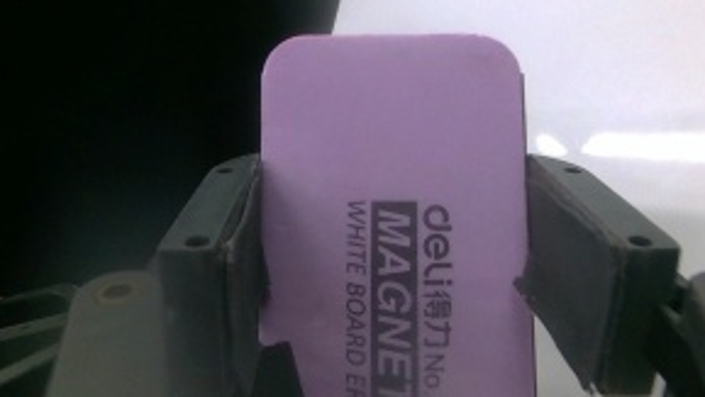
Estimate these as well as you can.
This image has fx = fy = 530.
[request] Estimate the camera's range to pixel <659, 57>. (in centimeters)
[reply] It's about 15.8 cm away.
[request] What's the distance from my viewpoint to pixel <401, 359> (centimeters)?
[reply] About 8.4 cm.
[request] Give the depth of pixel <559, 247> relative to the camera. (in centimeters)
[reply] It's about 8.0 cm away.
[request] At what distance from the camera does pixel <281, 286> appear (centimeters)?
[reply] Its depth is about 8.6 cm.
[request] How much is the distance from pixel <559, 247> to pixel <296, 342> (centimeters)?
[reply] Looks like 4.3 cm.
